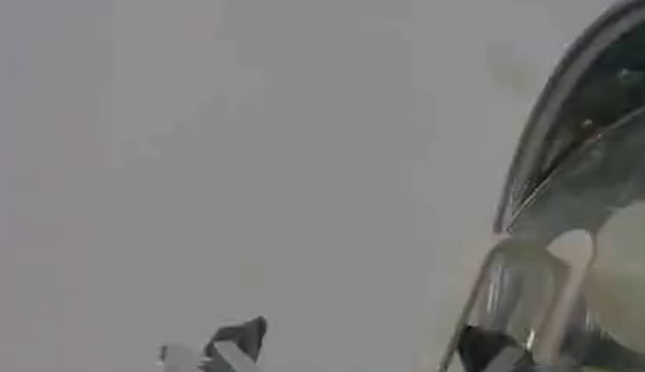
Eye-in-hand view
Question: Can you tell how far the point at x=631, y=266 is from the camera?
Answer: 234 mm

Question: How far away does the point at x=508, y=197 sit from the point where this was shot?
Answer: 317 mm

Question: How far is the point at x=125, y=77 from where the picture was taken?
Answer: 675 mm

Question: Estimate, in the real 3D scene, the distance from the point at x=631, y=266 to the point at x=289, y=72.
Answer: 511 mm

Question: Find out if the point at x=481, y=41 is farther than 1700 mm from the camera
Write 1 for yes and 0 for no.
Answer: 0

Question: So how far away from us is the point at x=27, y=274 in this picture?
Answer: 593 mm

